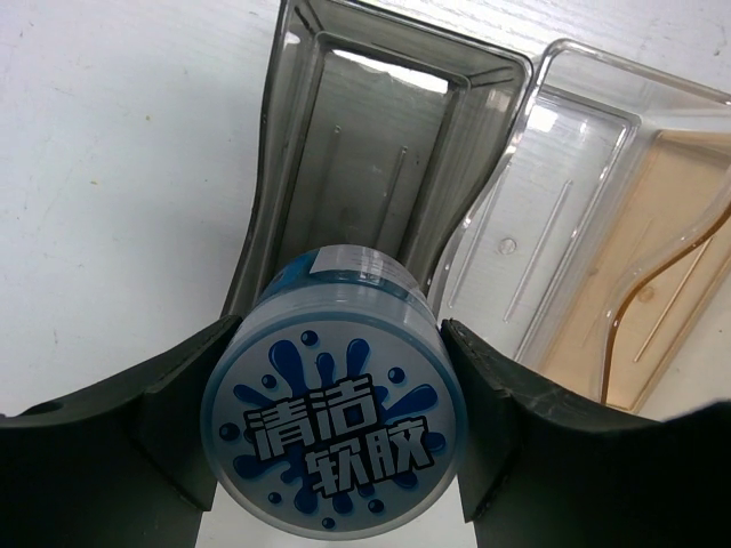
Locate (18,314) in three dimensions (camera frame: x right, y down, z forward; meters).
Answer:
(-0.186, 0.020, 0.244)

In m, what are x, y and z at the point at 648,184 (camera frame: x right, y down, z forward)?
(0.141, -0.045, 0.214)

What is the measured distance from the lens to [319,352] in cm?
9.8

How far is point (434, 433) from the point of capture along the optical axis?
10.3cm

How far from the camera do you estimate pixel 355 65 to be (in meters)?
0.196

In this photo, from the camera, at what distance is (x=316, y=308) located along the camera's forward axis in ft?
0.318

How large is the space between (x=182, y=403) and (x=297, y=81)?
14.3 centimetres

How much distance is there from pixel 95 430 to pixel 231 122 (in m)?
0.168

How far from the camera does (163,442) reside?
91mm

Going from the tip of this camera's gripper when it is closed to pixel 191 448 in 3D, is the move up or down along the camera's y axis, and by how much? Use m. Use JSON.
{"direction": "down", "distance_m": 0.023}

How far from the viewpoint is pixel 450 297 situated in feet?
0.778

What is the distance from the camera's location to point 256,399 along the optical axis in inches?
3.99

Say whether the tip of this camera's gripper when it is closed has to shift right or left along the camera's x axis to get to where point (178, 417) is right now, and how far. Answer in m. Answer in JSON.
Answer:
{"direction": "left", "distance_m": 0.034}

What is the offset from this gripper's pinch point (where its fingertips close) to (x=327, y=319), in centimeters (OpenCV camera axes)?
(-0.1, -0.8, -5.3)

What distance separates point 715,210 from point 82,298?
329mm

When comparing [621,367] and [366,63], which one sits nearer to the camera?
[366,63]

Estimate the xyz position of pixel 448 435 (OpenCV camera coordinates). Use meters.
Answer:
(0.021, 0.036, 0.104)

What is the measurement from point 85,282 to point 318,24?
176mm

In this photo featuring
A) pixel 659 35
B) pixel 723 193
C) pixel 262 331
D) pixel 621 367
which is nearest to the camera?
pixel 262 331

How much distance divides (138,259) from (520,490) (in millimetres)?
215

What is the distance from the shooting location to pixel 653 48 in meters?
0.192

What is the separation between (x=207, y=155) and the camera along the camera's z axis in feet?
0.693

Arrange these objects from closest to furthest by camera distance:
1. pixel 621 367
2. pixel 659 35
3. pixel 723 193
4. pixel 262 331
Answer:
pixel 262 331
pixel 659 35
pixel 723 193
pixel 621 367

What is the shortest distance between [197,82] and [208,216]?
0.061 metres

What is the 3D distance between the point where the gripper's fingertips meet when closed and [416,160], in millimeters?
100

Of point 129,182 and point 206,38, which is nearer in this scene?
point 206,38
